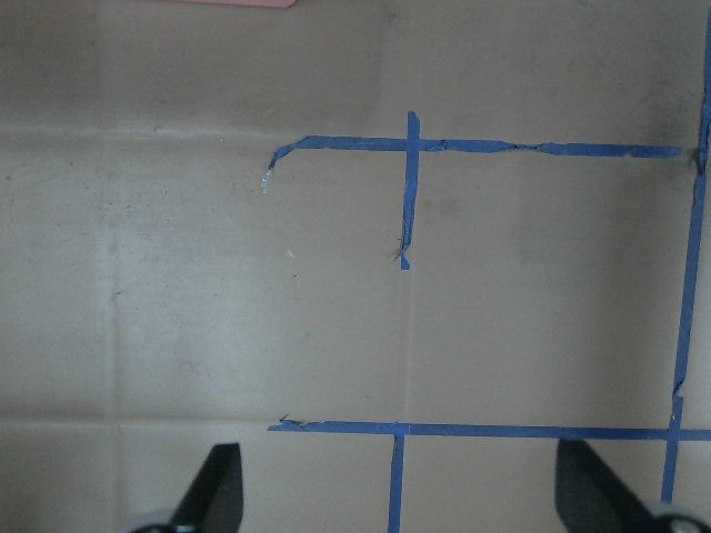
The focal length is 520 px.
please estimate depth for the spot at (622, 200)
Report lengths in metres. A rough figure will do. About 0.43 m.
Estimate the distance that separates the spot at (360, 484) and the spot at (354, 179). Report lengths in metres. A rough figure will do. About 0.26 m.
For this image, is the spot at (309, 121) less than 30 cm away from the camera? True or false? False.
